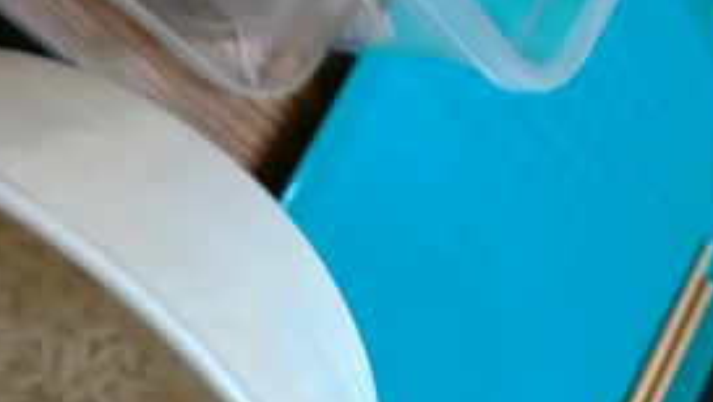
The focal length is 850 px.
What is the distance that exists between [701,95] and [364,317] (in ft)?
0.791

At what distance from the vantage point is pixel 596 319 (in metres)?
0.391

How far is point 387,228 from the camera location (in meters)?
0.294

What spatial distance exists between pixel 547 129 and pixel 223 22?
0.158 m

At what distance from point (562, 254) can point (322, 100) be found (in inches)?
5.78

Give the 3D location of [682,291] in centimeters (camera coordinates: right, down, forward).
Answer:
(17.2, 4.8, 44.0)

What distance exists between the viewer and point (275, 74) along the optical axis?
0.256m

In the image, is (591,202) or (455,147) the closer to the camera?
(455,147)

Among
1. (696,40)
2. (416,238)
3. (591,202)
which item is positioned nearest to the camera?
(416,238)

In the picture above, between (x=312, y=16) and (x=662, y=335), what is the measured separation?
28.1cm

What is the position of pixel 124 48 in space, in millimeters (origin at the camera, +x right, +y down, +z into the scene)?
(-60, -39, 227)

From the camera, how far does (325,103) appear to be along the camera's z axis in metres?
0.275

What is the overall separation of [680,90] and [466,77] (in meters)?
0.158

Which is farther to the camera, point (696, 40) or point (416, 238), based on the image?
point (696, 40)

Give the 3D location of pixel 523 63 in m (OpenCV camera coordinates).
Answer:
(0.033, -0.027, 0.170)

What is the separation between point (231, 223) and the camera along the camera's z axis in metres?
0.095

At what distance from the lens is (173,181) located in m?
0.092

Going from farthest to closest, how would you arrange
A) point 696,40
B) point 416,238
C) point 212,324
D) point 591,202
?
point 696,40
point 591,202
point 416,238
point 212,324

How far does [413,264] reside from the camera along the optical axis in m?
0.305

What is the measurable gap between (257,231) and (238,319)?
21 mm

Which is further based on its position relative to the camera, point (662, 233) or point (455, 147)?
point (662, 233)

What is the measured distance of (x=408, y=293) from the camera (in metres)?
0.305

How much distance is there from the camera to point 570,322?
1.241 feet
